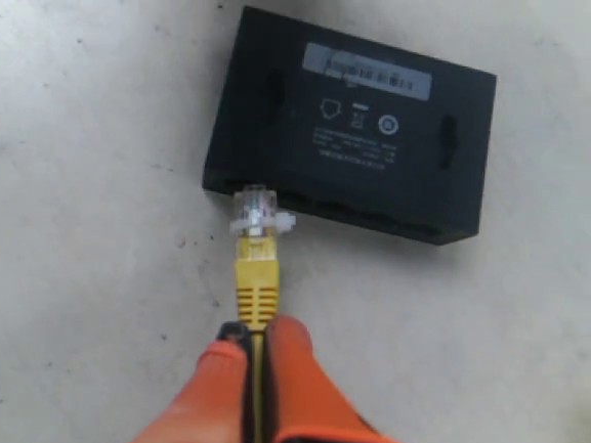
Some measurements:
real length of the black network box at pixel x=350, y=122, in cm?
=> Around 8.0 cm
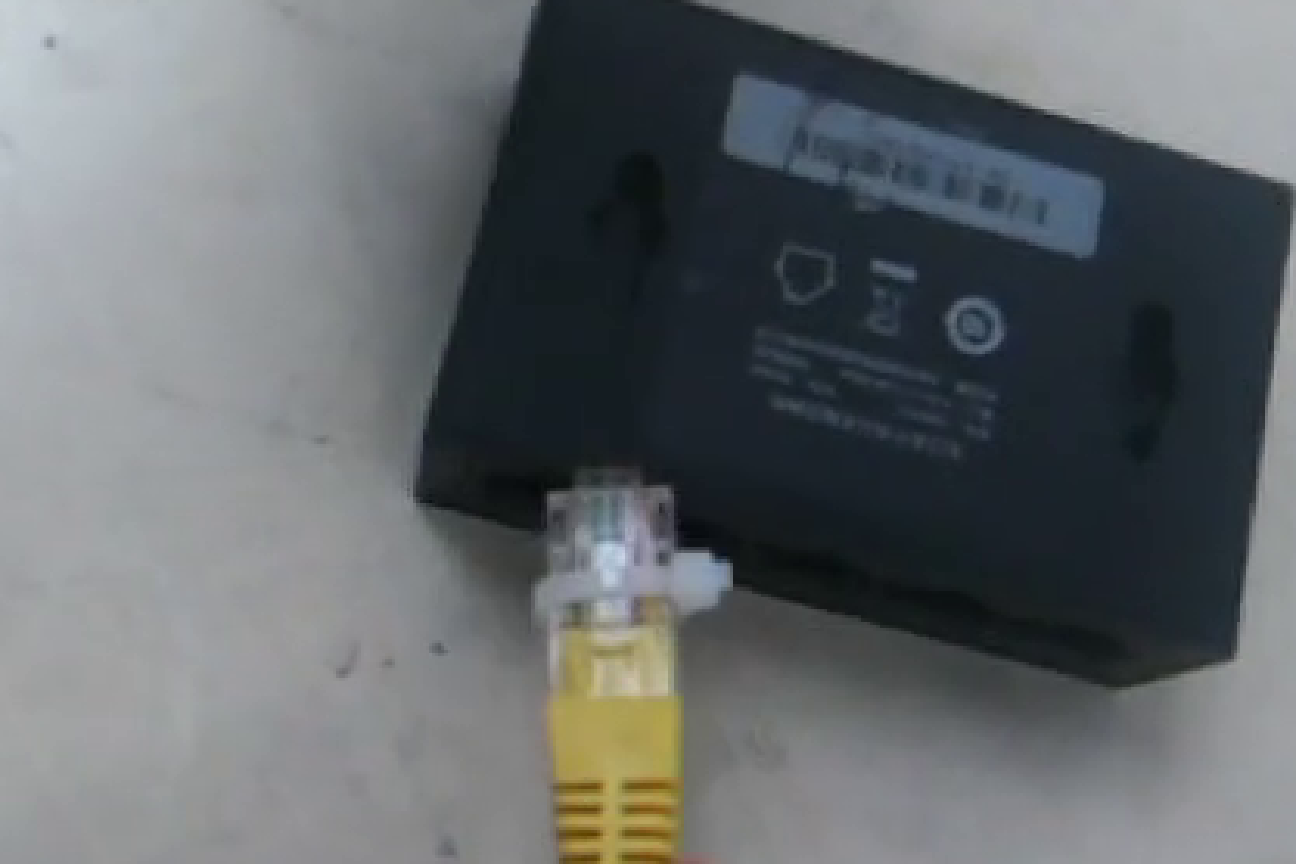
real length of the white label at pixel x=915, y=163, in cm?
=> Around 3.9 cm
